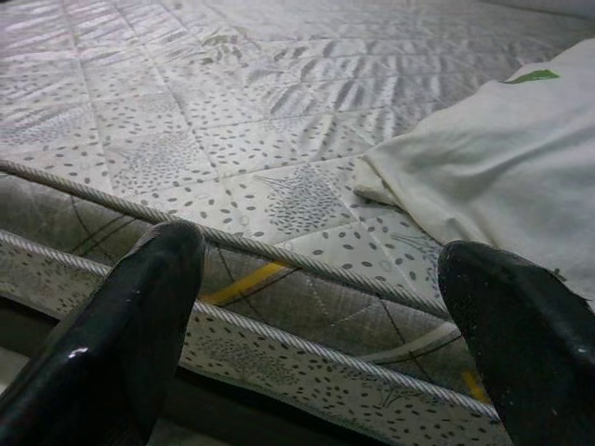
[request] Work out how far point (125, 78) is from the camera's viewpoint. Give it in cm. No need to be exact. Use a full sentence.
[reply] The depth of point (125, 78) is 53 cm.
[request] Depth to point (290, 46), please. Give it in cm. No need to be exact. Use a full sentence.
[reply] The camera sees point (290, 46) at a depth of 70 cm.
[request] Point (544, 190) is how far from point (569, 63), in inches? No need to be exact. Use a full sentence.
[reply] Between point (569, 63) and point (544, 190), the distance is 6 in.
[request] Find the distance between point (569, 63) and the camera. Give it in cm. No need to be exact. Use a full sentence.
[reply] The camera sees point (569, 63) at a depth of 36 cm.
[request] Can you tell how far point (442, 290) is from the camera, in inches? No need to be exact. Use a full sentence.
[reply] Point (442, 290) has a depth from the camera of 4 in.
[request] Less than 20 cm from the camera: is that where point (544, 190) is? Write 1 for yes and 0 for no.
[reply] 0
